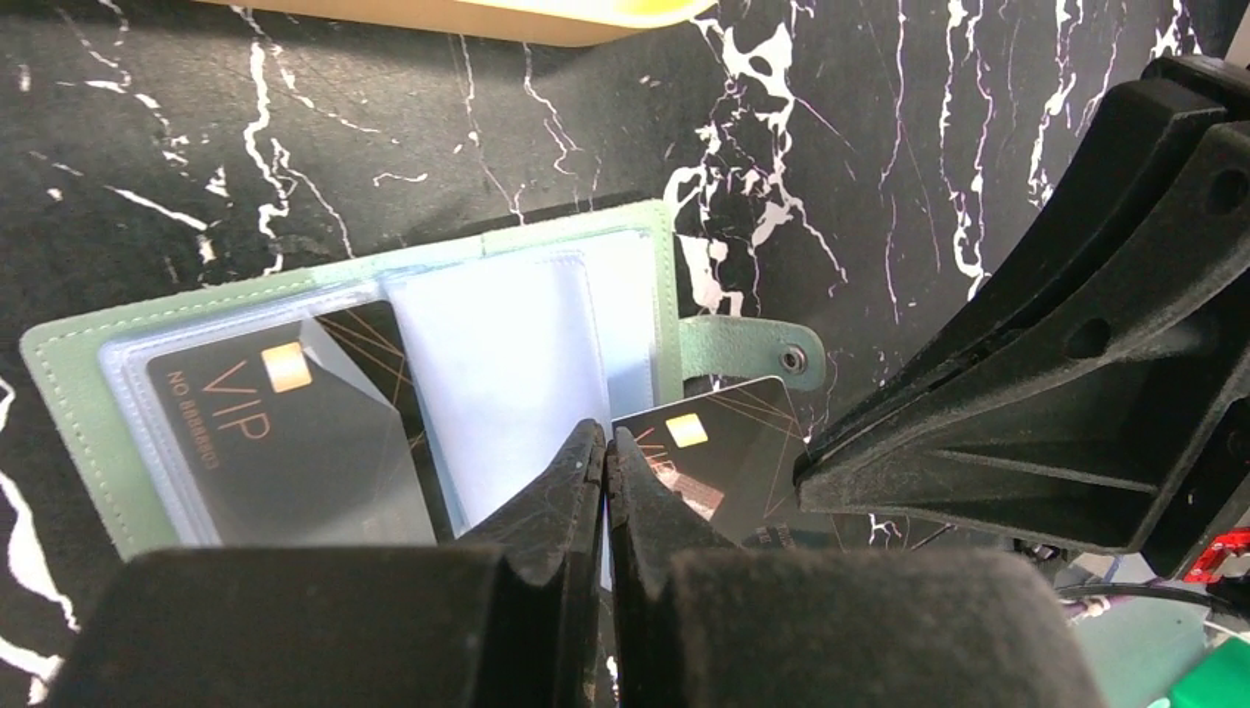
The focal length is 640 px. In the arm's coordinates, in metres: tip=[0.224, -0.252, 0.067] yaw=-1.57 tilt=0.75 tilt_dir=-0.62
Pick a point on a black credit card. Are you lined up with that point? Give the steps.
Black credit card: pixel (288, 398)
Spot straight below the gripper: (547, 393)
Offset right in the picture: about -0.064 m
Offset up in the picture: about 0.006 m
Picture right, in the arm's axes = (cos(yaw), sin(yaw)) = (cos(-1.57), sin(-1.57)) = (0.001, -1.000)
Picture up, in the arm's axes = (-sin(yaw), cos(yaw)) = (1.000, 0.001)
Move = offset right * picture right + offset up * picture up = -0.064 * (0.001, -1.000) + 0.006 * (1.000, 0.001) = (0.006, 0.064) m
Target = tip + move = (0.224, -0.252) + (0.006, 0.064) = (0.230, -0.188) m
Length of the move = sqrt(0.006^2 + 0.064^2) = 0.064 m
Lined up (within 0.02 m)? 0.064 >= 0.02, so no
